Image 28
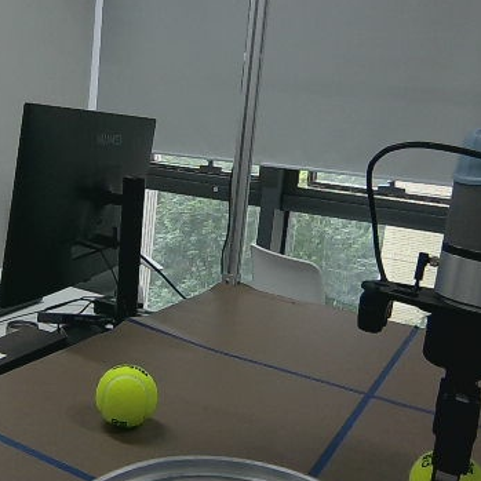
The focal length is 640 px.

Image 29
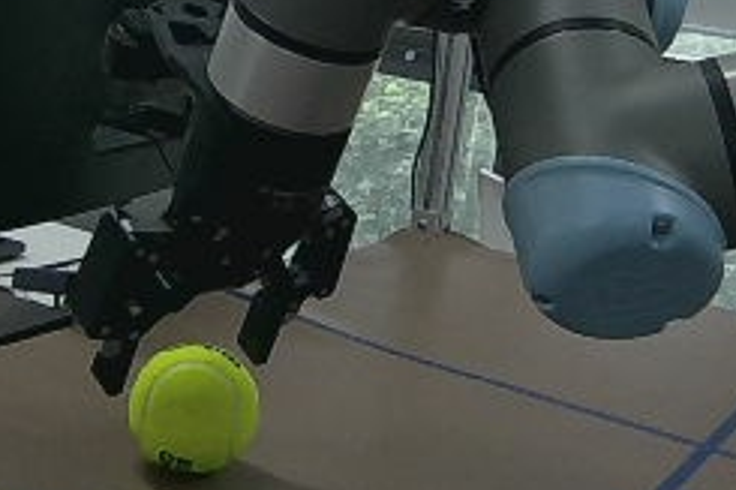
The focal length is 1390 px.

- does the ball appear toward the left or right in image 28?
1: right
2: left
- 2
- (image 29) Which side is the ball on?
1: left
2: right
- 1
